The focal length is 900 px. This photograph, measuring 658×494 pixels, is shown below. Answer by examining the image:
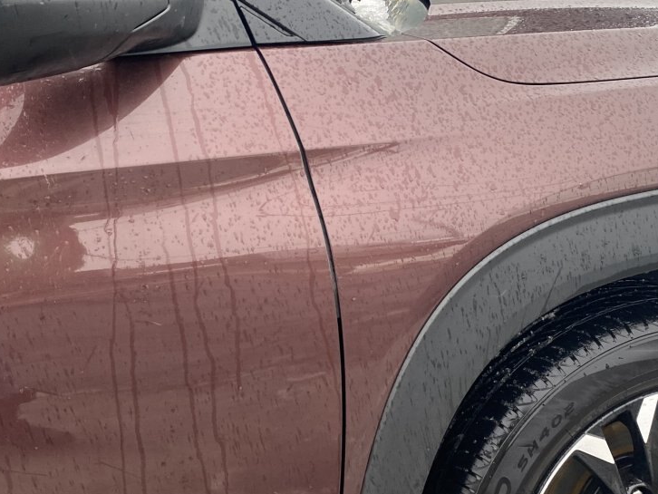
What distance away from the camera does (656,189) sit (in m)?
1.38

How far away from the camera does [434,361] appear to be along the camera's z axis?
1.29 metres

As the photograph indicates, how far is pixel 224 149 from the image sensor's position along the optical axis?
1.19m

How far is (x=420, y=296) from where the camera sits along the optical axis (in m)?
1.26

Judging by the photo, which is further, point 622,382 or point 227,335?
point 622,382

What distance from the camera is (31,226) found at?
44.5 inches

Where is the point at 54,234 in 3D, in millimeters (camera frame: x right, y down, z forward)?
(-334, -15, 1136)

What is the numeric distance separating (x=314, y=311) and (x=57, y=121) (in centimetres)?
40

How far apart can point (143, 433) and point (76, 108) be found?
426 mm

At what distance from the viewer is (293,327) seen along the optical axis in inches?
47.7

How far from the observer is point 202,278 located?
1171 mm

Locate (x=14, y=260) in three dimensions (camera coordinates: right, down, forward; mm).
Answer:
(-379, 17, 1125)

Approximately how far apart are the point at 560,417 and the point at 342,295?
1.42 ft

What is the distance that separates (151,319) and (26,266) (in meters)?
0.16

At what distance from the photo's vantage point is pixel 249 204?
1189 millimetres

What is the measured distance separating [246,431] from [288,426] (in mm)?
58

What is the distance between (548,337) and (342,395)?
0.39 metres

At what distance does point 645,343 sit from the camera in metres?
1.42

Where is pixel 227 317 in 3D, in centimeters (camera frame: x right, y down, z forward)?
(-13, 9, 119)
